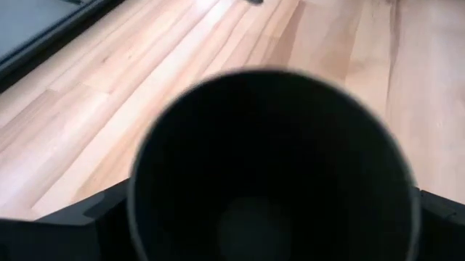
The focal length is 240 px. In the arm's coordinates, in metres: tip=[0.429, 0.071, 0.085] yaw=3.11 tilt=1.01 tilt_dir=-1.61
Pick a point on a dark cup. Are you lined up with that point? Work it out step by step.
Dark cup: pixel (272, 178)
Where the gripper would land if it went straight down: (248, 215)
Error right in the picture ≈ 0.013 m
Error up in the picture ≈ 0.013 m
Picture right, in the arm's axes = (cos(yaw), sin(yaw)) = (cos(3.11), sin(3.11)) = (-1.000, 0.032)
Picture up, in the arm's axes = (-sin(yaw), cos(yaw)) = (-0.032, -1.000)
Move = error right × picture right + error up × picture up = 0.013 × (-1.000, 0.032) + 0.013 × (-0.032, -1.000) = (-0.013, -0.013) m
Target = tip + move = (0.429, 0.071) + (-0.013, -0.013) = (0.416, 0.058) m
Length of the move = √((-0.013)² + (-0.013)²) = 0.018 m
Lined up (within 0.02 m)? 0.018 < 0.02, so yes
